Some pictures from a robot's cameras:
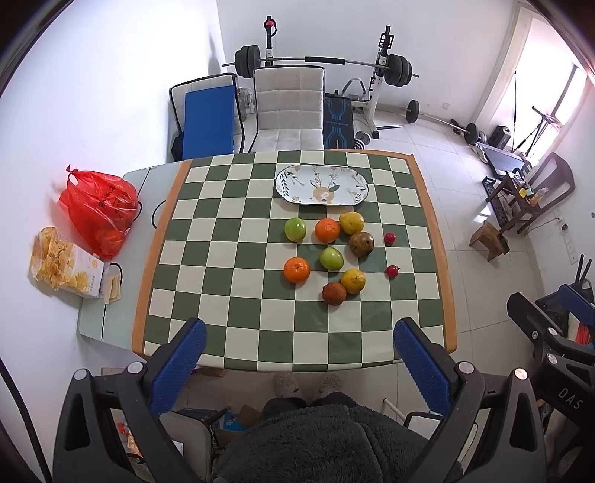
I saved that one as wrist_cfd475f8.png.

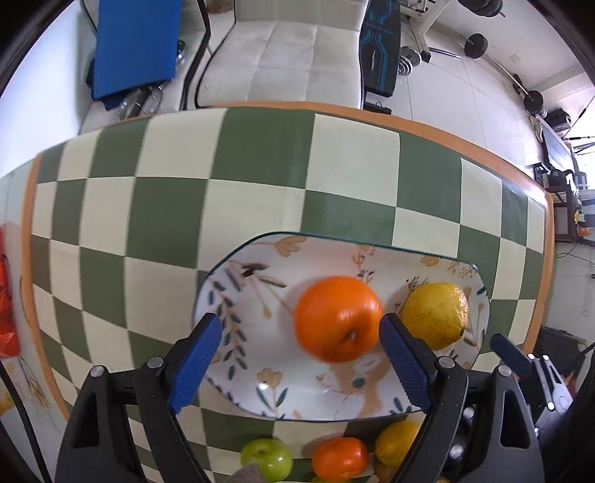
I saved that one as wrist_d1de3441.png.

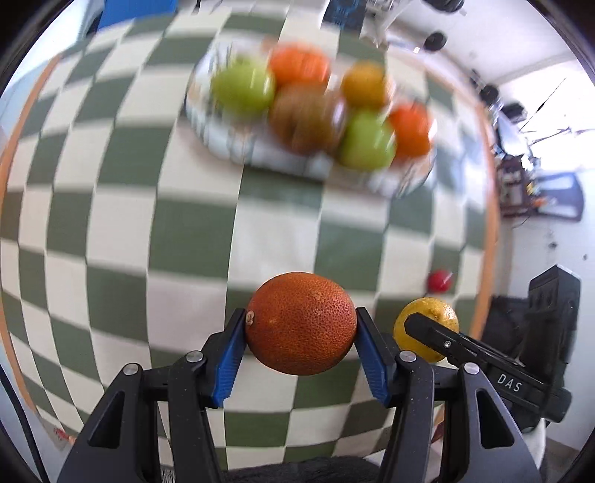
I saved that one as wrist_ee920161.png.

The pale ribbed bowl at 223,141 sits 0.186 m from the camera.
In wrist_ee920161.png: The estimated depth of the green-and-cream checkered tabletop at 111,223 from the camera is 0.160 m.
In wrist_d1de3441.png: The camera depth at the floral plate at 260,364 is 0.173 m.
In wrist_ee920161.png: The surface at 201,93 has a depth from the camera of 0.174 m.
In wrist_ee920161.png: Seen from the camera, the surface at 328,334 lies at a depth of 0.092 m.
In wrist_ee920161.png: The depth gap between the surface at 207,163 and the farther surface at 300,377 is 0.032 m.
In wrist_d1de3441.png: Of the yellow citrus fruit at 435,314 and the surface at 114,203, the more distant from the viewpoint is the surface at 114,203.
